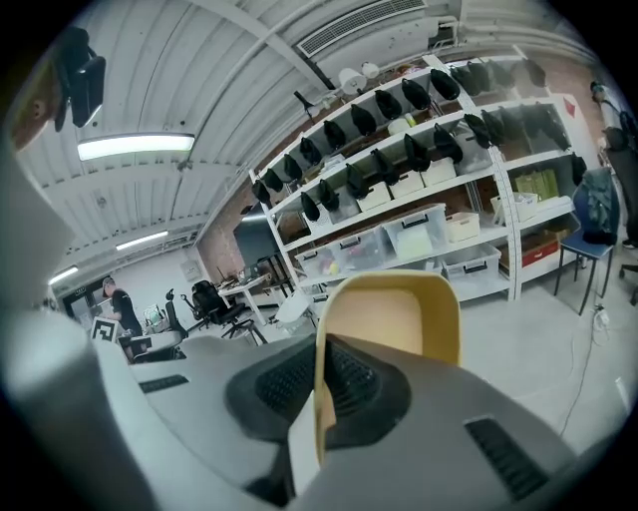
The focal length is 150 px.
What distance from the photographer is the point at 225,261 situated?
3508mm

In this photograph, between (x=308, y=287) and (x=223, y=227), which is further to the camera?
(x=223, y=227)

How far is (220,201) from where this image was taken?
109.26 inches

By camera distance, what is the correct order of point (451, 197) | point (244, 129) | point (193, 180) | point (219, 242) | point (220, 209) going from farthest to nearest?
point (219, 242)
point (220, 209)
point (193, 180)
point (244, 129)
point (451, 197)

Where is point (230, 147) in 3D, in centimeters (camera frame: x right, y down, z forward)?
(-142.8, -178.0, 185.2)

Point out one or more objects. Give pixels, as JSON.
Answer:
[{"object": "container", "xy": [399, 310]}]

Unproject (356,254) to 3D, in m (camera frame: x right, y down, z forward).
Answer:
(0.273, -0.040, 1.133)

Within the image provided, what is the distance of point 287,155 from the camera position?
46.44 inches

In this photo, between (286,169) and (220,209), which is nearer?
(286,169)

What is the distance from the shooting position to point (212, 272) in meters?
4.149

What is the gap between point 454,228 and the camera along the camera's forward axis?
31.65 inches

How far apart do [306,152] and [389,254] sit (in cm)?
105.6

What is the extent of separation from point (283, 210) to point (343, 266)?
0.892m

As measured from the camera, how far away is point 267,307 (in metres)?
3.080

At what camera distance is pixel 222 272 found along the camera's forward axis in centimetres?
375.7

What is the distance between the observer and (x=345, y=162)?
1009 mm

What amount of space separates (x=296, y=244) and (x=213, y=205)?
3211 millimetres

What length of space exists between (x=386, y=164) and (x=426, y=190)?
0.319 metres
